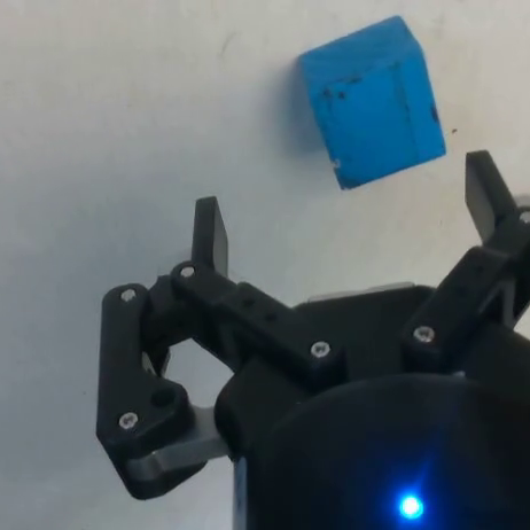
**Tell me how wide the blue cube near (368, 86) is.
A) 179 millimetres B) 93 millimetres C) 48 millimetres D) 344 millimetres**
C) 48 millimetres

